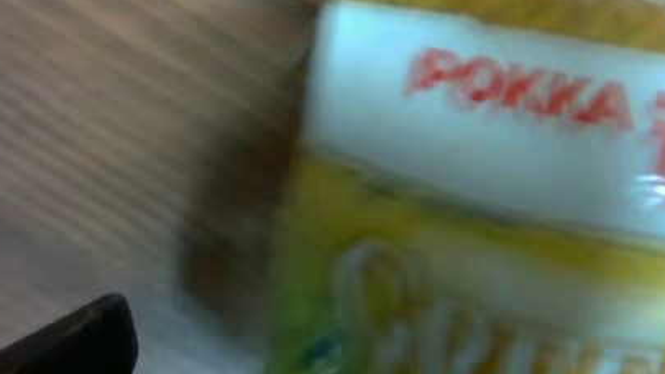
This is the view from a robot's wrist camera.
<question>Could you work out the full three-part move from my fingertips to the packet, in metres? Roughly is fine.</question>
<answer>0.02 to the right, 0.04 up, 0.01 back</answer>
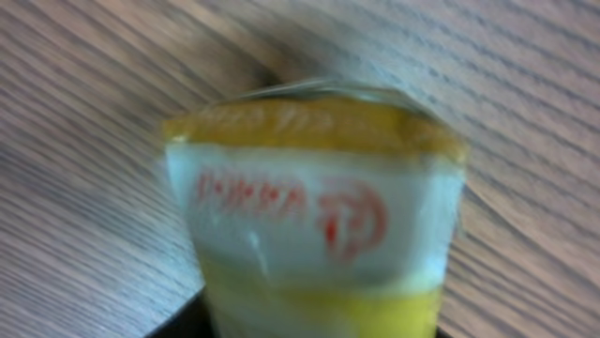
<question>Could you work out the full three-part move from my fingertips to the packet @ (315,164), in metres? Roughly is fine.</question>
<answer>0.01 to the right, 0.03 up, 0.01 forward</answer>
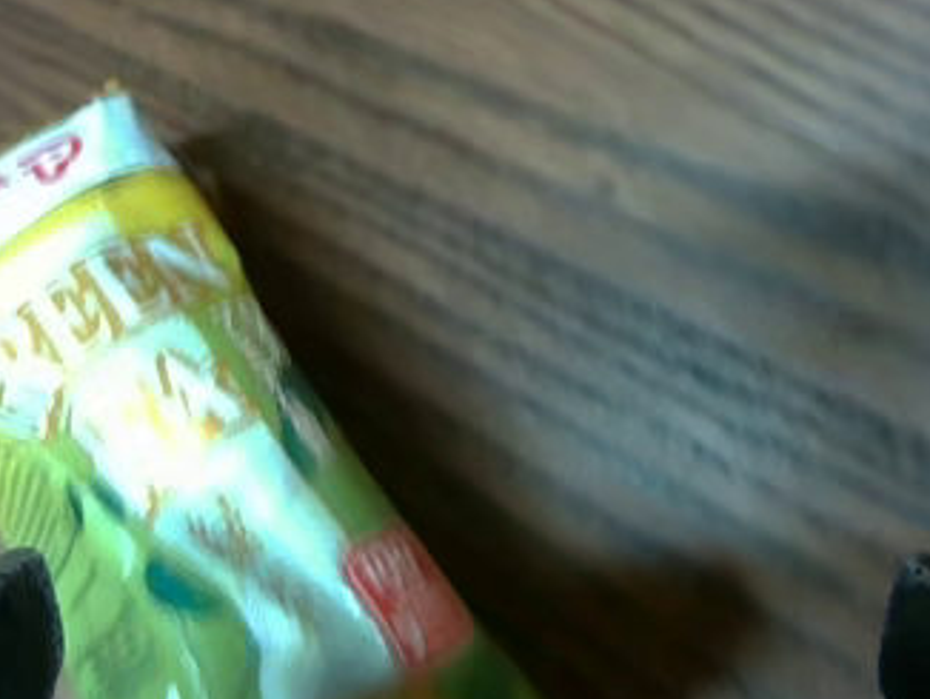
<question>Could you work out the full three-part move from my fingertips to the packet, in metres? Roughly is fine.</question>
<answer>0.05 to the left, 0.02 up, 0.03 forward</answer>
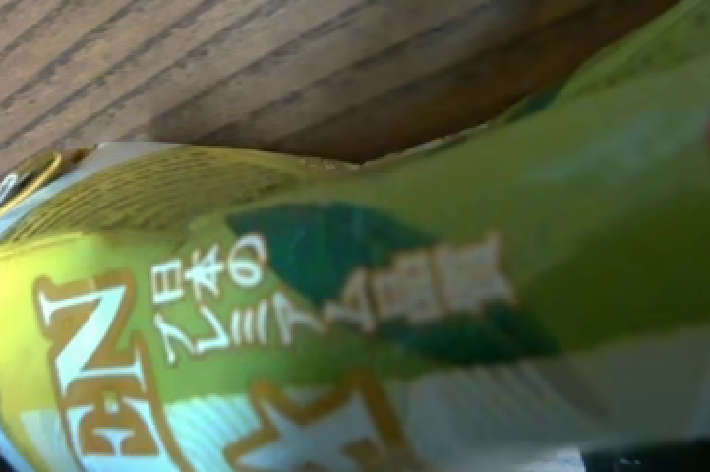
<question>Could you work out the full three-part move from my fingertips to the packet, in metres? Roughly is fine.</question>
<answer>0.01 to the left, 0.03 up, 0.02 back</answer>
